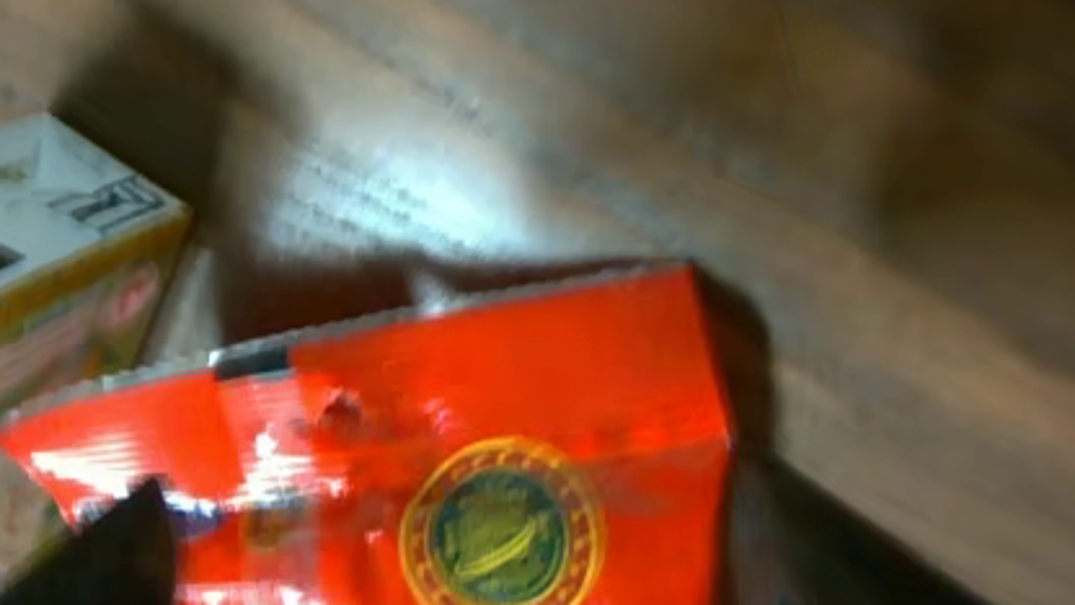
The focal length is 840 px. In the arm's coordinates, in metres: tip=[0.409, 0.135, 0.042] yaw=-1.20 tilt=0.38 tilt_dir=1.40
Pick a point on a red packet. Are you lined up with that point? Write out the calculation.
Red packet: pixel (440, 474)
Where the gripper would land: (496, 432)
Gap right in the picture ≈ -0.008 m
Gap up in the picture ≈ -0.007 m
Picture right, in the arm's axes = (cos(yaw), sin(yaw)) = (cos(-1.20), sin(-1.20)) = (0.362, -0.932)
Picture up, in the arm's axes = (-sin(yaw), cos(yaw)) = (0.932, 0.362)
Move = gap right · picture right + gap up · picture up = -0.008 · (0.362, -0.932) + (-0.007) · (0.932, 0.362) = (-0.009, 0.005) m
Goal = tip + move = (0.409, 0.135) + (-0.009, 0.005) = (0.400, 0.140) m
Distance to move = √((-0.009)² + 0.005²) = 0.010 m
Lined up (within 0.02 m)? 0.010 < 0.02, so yes
